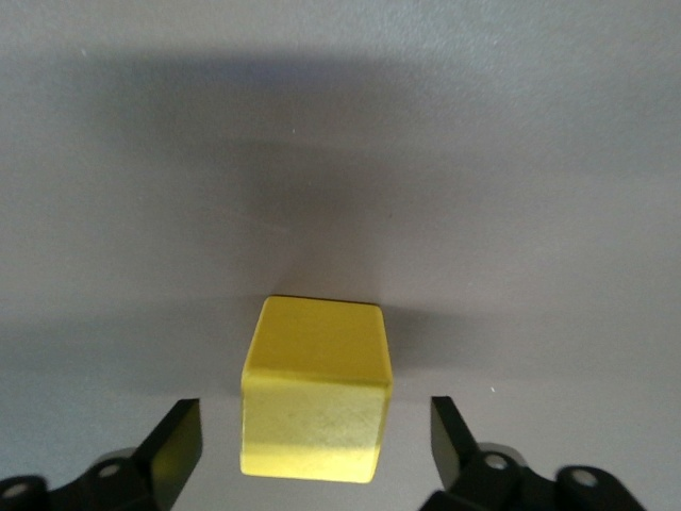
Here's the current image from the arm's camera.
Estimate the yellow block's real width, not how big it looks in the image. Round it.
5 centimetres
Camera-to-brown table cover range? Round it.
15 centimetres
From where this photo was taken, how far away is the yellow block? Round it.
14 centimetres
